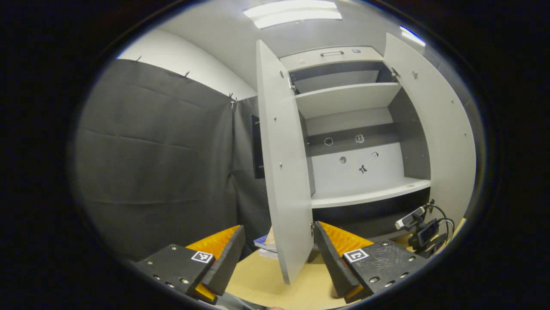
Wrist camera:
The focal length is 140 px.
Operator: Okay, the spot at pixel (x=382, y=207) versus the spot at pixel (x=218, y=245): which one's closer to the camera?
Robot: The spot at pixel (x=218, y=245)
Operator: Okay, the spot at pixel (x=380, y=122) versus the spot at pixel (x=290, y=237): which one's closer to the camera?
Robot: The spot at pixel (x=290, y=237)
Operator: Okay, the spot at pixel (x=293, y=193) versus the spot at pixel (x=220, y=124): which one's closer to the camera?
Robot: The spot at pixel (x=293, y=193)
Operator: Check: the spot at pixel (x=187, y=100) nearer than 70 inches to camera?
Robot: Yes
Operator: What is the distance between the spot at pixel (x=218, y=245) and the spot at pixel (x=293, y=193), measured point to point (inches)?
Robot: 8.0 inches
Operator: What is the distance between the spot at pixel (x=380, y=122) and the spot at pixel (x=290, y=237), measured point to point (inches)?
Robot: 28.9 inches
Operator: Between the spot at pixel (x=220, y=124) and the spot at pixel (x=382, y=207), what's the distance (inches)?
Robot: 52.8 inches
